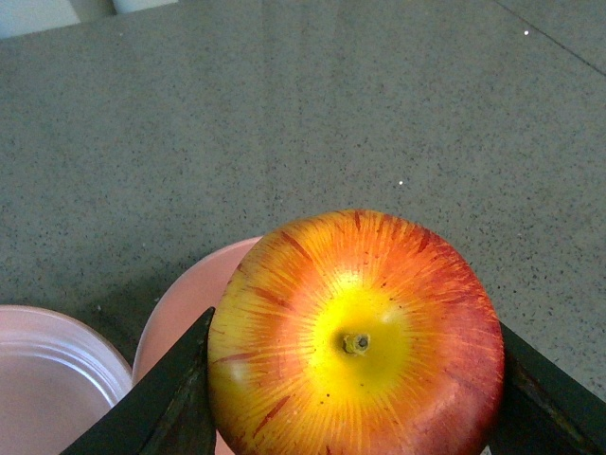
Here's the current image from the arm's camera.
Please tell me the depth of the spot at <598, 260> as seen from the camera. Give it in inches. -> About 10.9 inches.
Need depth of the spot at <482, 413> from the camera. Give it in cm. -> About 7.1 centimeters.
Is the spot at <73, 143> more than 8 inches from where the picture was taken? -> Yes.
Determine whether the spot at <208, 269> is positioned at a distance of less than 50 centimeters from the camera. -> Yes.
